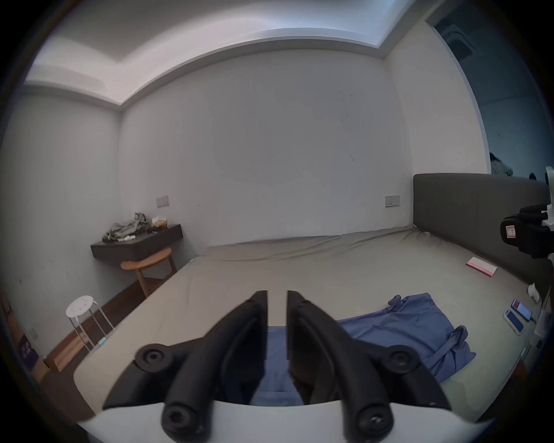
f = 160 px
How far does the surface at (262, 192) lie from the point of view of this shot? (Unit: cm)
131.7 cm
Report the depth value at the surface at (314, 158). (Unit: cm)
123.3 cm
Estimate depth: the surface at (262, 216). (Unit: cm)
136.0 cm
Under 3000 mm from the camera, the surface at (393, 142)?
yes
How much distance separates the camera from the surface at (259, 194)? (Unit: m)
1.321 m
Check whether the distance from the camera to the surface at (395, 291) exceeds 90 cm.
no
